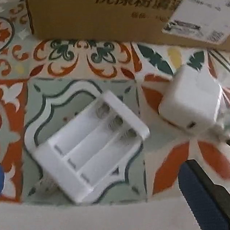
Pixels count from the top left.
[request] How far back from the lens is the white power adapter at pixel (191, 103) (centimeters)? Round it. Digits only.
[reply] 15
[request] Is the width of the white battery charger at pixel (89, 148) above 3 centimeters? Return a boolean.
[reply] True
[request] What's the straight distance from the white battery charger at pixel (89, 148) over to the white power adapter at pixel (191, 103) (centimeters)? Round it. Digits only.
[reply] 8
